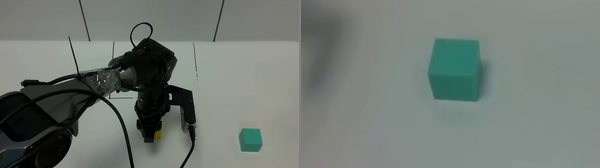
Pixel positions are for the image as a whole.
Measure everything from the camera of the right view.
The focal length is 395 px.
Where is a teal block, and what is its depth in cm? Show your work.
Location: (456, 68)
Endpoints: (453, 99), (456, 39)
Apparent size = √((456 − 453)² + (99 − 39)²) = 60 px
Physical size ≈ 5.8 cm
Distance = focal length × physical size / apparent size = 395 × 5.8 / 60 = 38.2 cm
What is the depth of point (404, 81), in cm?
39.9
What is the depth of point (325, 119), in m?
0.377
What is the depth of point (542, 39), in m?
0.424
